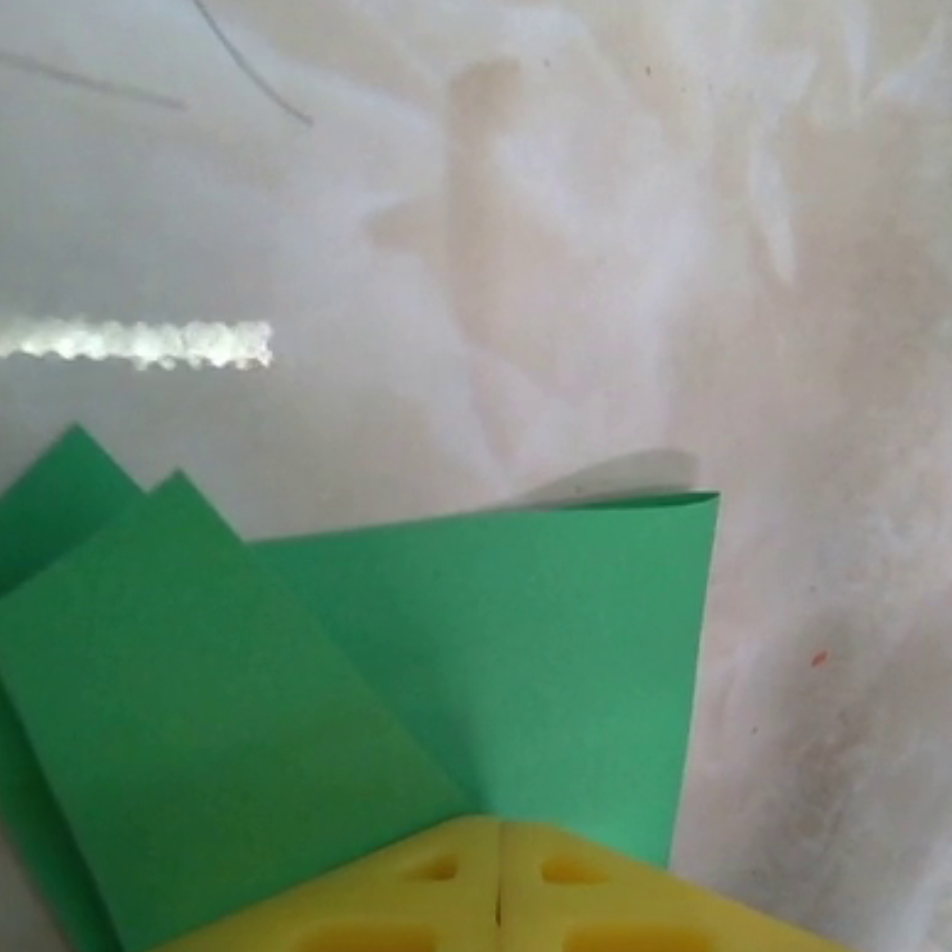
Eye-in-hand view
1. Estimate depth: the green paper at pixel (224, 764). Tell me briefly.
Somewhere near 2.7 inches.
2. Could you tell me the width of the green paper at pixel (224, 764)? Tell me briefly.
roughly 0.8 inches
